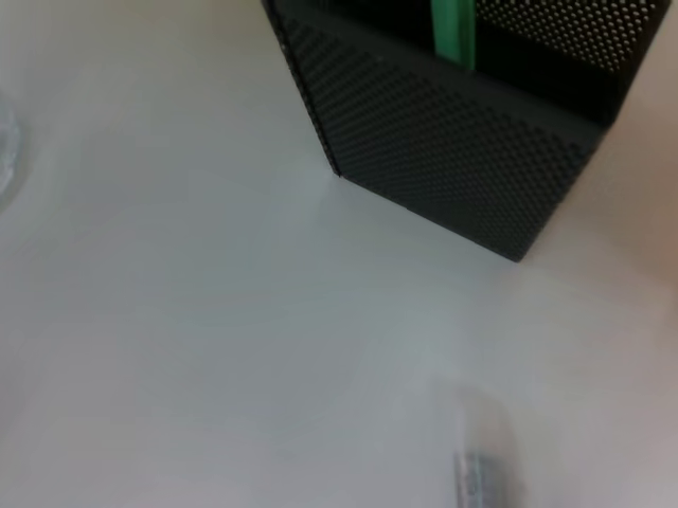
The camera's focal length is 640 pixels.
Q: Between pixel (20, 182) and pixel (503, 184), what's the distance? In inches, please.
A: ~7.1 inches
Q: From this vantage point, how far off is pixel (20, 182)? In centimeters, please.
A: ~24.1 centimeters
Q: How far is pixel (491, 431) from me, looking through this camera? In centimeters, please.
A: ~20.0 centimeters
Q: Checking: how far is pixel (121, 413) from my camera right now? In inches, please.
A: ~8.5 inches
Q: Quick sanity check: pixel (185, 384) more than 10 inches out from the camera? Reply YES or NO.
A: NO
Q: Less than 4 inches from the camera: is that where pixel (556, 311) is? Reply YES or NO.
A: NO
